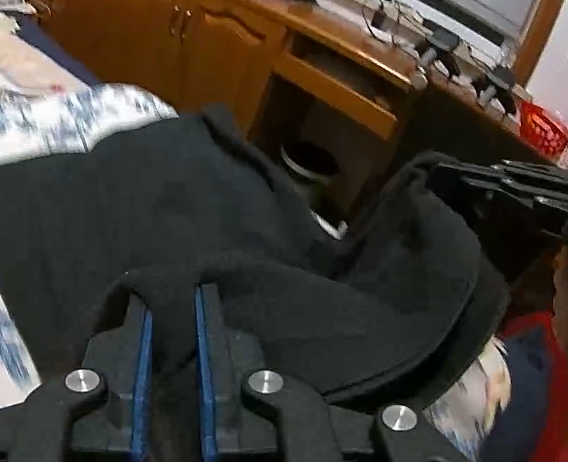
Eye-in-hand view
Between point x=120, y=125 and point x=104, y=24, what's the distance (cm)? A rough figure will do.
about 133 cm

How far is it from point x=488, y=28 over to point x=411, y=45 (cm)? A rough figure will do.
about 28 cm

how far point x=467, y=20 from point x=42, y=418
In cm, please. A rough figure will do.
about 147 cm

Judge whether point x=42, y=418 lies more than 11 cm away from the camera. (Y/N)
N

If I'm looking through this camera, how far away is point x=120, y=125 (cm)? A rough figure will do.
about 34 cm

